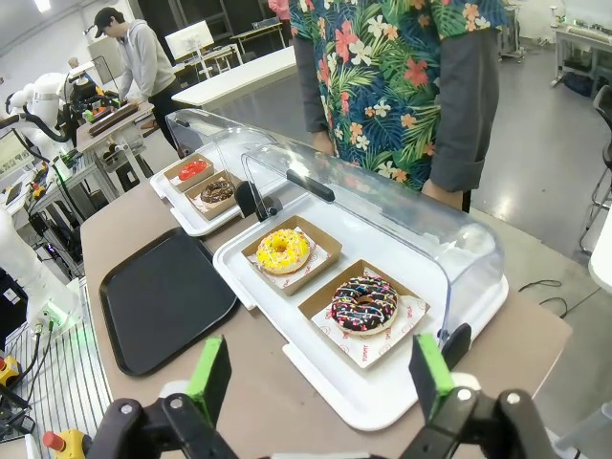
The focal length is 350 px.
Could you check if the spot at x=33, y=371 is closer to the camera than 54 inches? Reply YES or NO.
YES
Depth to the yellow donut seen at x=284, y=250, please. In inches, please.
24.2
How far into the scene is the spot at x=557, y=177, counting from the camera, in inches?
70.5
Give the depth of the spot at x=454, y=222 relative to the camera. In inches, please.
14.1
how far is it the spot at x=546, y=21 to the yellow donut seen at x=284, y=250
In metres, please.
5.069
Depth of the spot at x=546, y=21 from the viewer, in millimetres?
3167
